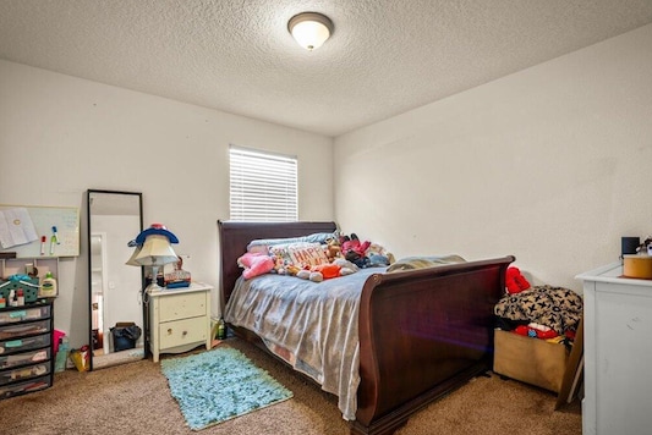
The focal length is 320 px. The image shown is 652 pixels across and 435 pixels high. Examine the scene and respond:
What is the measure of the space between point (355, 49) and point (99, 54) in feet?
6.55

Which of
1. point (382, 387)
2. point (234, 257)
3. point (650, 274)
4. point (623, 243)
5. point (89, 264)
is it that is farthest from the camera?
point (234, 257)

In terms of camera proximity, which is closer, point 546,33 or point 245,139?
point 546,33

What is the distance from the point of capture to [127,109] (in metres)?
3.24

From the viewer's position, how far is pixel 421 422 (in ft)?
6.17

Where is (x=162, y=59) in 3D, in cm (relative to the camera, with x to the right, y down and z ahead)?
(-132, -127, 269)

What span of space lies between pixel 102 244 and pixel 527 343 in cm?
365

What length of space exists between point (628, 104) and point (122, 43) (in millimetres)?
3675

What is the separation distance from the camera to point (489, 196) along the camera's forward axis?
120 inches

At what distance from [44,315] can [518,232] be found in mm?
3850

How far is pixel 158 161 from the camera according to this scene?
339cm

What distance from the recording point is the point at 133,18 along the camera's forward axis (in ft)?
7.18

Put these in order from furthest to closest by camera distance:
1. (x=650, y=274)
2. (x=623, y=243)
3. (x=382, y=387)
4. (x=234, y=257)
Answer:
(x=234, y=257), (x=623, y=243), (x=382, y=387), (x=650, y=274)

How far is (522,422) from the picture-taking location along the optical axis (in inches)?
73.9

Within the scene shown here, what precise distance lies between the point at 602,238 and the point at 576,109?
3.36 ft

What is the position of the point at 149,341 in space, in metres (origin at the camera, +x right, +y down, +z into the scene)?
(-1.64, 1.17, 3.02)

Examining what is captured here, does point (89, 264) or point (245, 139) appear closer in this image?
point (89, 264)

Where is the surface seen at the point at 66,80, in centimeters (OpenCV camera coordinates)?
(-229, -121, 296)

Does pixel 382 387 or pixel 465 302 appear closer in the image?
pixel 382 387

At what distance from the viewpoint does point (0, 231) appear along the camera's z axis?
8.42 feet

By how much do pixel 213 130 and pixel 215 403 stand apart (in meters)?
2.83

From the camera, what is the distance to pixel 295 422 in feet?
6.26

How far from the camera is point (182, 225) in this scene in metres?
3.50
